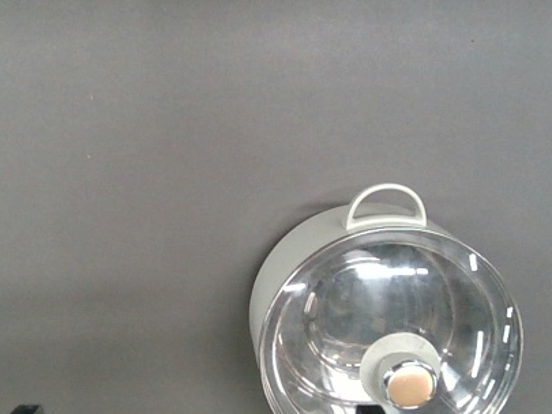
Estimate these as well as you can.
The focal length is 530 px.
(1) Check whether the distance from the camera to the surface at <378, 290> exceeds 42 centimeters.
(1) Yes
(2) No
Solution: 1
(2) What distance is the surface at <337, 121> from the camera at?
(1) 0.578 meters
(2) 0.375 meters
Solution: 1
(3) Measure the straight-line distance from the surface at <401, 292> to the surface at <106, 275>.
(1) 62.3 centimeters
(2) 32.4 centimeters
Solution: 2
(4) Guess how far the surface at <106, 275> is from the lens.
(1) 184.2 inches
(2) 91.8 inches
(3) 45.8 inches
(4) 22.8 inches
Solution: 4
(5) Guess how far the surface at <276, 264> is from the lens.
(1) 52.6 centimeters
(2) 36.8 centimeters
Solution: 1
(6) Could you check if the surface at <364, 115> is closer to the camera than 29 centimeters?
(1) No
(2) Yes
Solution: 1
